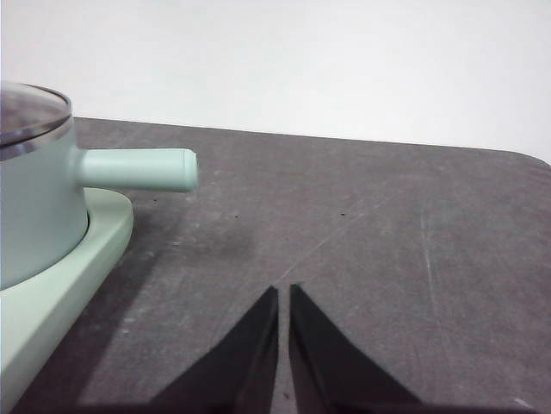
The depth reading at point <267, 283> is 34 cm.
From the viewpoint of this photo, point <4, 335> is 21 cm away.
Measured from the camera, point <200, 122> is 72 cm away.
